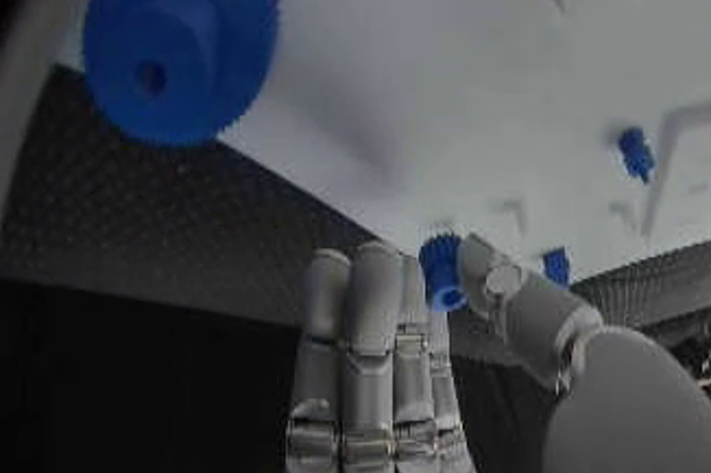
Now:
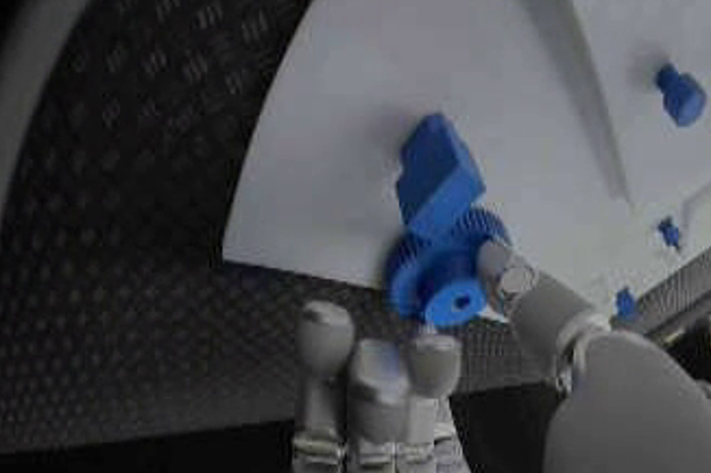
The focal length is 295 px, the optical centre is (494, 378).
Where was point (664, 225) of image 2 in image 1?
[629, 137]
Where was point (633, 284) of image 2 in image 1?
[577, 248]
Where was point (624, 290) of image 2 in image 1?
[560, 250]
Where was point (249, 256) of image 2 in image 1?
moved
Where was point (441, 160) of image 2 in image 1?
moved
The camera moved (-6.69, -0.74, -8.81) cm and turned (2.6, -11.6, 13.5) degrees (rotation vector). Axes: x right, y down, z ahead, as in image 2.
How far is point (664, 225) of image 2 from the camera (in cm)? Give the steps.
In image 1: (629, 137)
Lens distortion: too large to triangulate
Depth ≈ 19.3 cm
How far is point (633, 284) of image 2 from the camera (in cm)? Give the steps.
In image 1: (577, 248)
Lens distortion: too large to triangulate
Depth ≈ 29.8 cm
